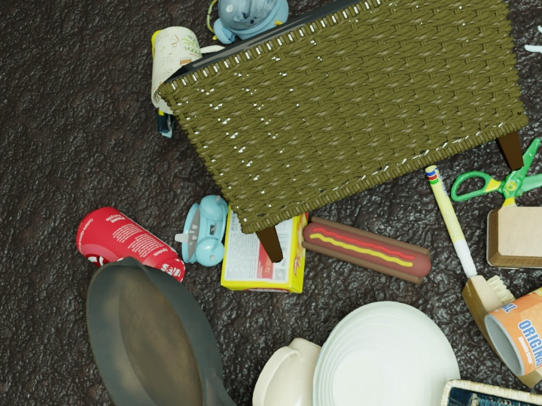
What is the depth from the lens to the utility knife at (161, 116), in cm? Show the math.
Edge pixels: (158, 31), (163, 136)
Actual span parallel to the image plane: about 14.9 cm
Apparent span = sqrt((163 - 158)^2 + (136 - 31)^2) = 105 px
Focal length: about 690 px
Depth = focal length * actual span / apparent span = 690 * 14.9 / 105 = 97.9 cm
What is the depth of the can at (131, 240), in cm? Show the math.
Edge pixels: (86, 215), (180, 280)
Actual span parallel to the image plane: about 14.8 cm
Apparent span = sqrt((180 - 86)^2 + (280 - 215)^2) = 114 px
Depth = focal length * actual span / apparent span = 690 * 14.8 / 114 = 89.6 cm
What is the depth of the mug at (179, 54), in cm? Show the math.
Edge pixels: (219, 45), (166, 113)
Actual span parallel to the image plane: about 11.7 cm
Apparent span = sqrt((219 - 166)^2 + (113 - 45)^2) = 86 px
Depth = focal length * actual span / apparent span = 690 * 11.7 / 86 = 93.9 cm
